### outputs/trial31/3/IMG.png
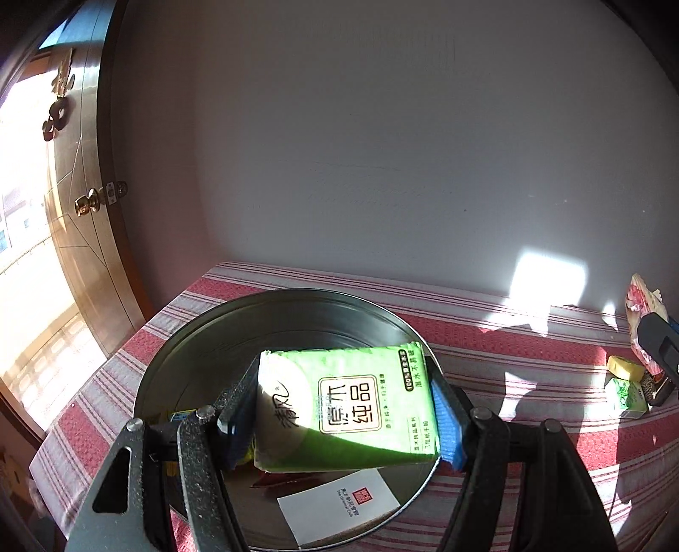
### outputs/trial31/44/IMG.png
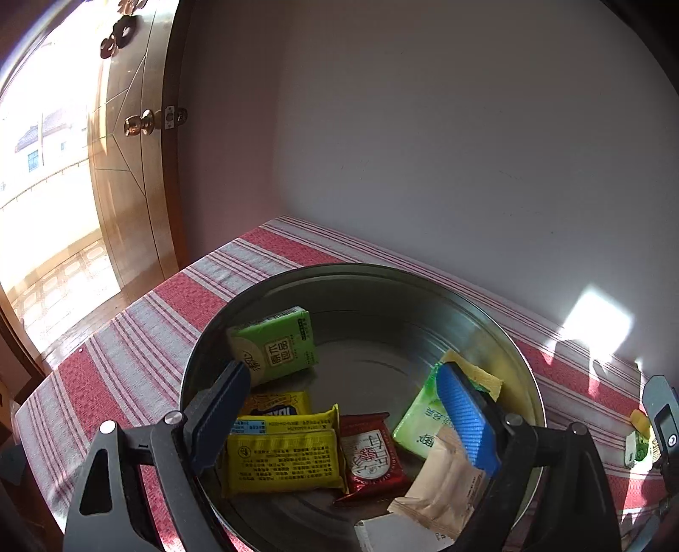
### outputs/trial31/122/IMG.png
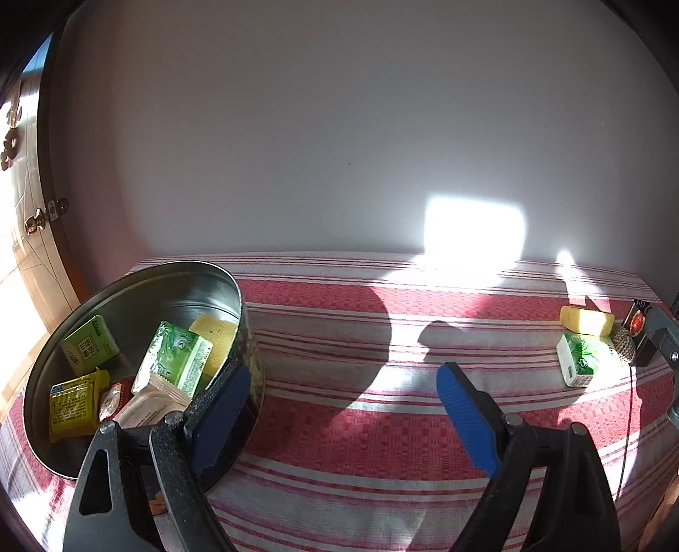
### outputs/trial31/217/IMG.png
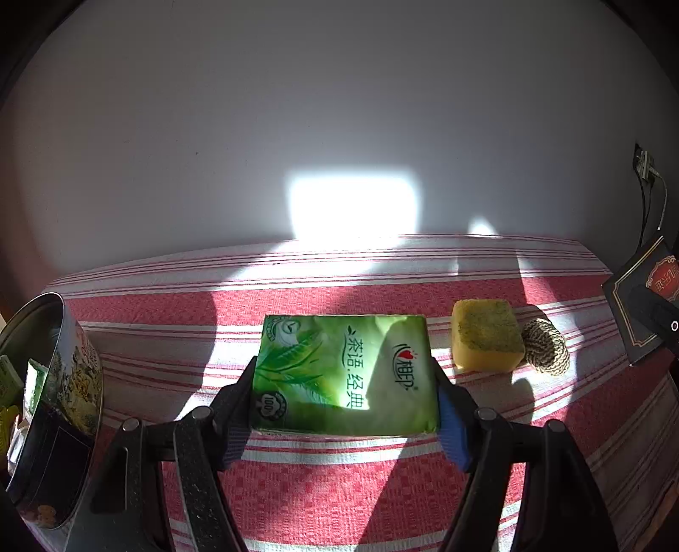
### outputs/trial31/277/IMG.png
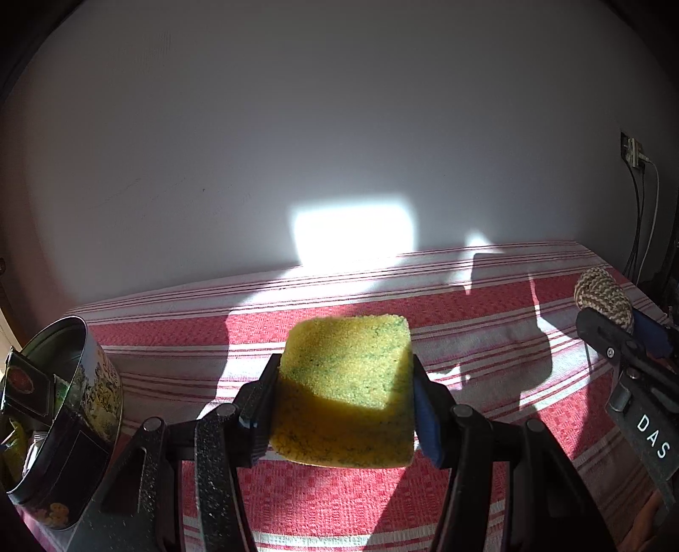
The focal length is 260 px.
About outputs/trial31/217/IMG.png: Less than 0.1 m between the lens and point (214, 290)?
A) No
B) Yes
A) No
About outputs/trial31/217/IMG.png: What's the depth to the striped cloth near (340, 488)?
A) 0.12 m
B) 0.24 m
A) 0.12 m
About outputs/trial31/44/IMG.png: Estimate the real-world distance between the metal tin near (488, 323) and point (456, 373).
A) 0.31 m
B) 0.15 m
B) 0.15 m
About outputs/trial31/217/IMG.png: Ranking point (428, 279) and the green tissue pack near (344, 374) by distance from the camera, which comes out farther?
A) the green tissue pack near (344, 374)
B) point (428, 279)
B) point (428, 279)
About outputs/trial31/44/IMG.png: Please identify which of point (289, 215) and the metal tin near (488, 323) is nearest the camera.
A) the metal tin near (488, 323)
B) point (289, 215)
A) the metal tin near (488, 323)
